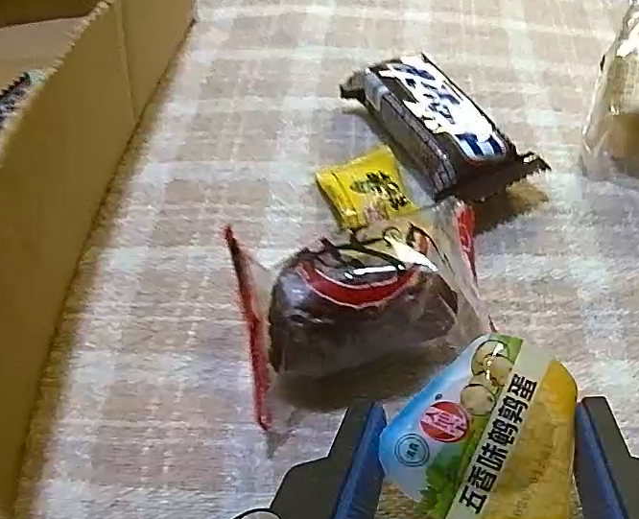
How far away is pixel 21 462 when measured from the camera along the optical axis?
13.9 cm

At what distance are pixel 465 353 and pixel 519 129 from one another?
130 millimetres

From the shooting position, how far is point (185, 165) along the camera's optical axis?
20.9 centimetres

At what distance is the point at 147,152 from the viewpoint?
0.706 ft

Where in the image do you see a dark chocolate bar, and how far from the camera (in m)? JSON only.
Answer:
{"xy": [441, 124], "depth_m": 0.188}

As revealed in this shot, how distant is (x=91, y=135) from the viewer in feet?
0.580

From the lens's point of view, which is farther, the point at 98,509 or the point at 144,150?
the point at 144,150

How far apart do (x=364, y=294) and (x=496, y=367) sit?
3.5cm

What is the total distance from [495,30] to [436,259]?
0.178m

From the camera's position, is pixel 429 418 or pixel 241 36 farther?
pixel 241 36

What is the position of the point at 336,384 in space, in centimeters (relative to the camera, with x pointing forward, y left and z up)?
(15.1, -0.4, -3.2)

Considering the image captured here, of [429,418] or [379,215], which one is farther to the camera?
[379,215]

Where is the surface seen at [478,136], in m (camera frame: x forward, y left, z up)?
(0.185, -0.051, 0.040)

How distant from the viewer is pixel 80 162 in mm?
171

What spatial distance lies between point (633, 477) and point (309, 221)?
130 millimetres

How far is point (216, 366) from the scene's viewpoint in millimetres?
157

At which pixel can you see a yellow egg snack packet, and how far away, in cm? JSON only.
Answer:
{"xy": [491, 455], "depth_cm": 10.5}

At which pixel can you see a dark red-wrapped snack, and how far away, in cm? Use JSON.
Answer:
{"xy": [355, 306], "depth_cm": 13.1}

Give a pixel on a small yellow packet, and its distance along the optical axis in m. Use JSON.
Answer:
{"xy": [365, 191], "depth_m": 0.183}

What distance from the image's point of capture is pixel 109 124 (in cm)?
19.1

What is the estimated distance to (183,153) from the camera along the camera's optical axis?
213 mm

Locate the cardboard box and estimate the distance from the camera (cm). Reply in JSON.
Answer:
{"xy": [10, 162], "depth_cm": 12.7}
